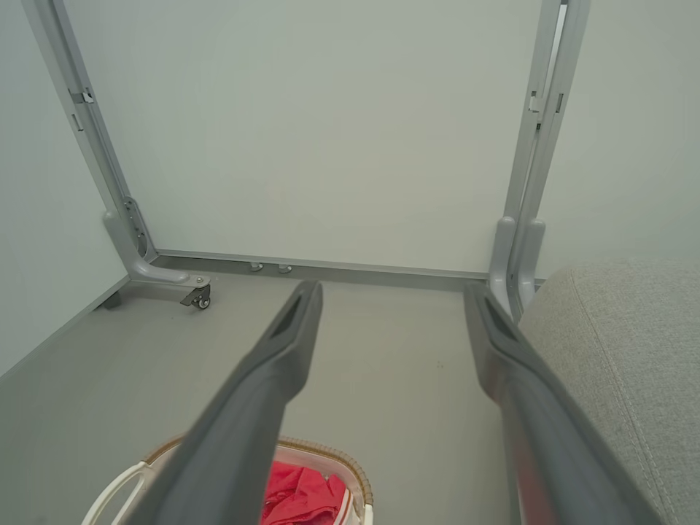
Point (144, 200) has a depth from the camera of ninety-eight centimetres.
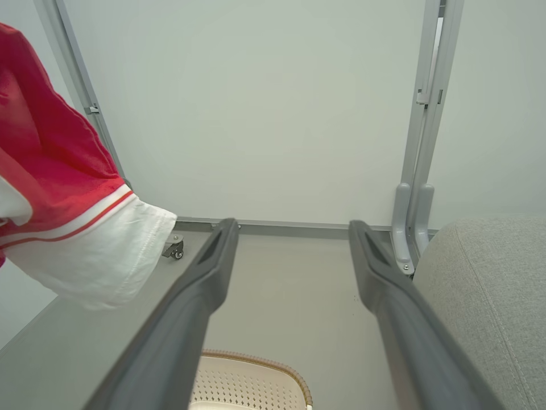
Point (418, 138) has a depth from the camera of seventy-five centimetres.
